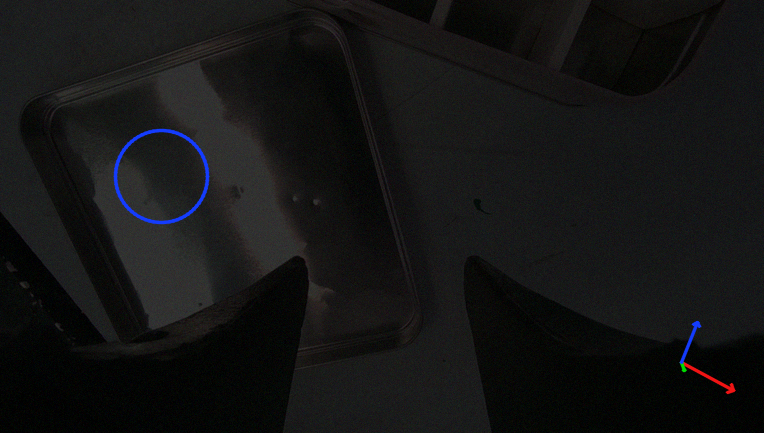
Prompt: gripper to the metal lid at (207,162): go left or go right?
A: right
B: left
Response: B: left

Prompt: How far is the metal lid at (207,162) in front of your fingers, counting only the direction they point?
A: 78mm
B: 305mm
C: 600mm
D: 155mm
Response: A: 78mm

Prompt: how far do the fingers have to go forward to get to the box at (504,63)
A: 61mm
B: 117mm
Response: A: 61mm

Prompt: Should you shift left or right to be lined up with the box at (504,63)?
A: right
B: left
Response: A: right

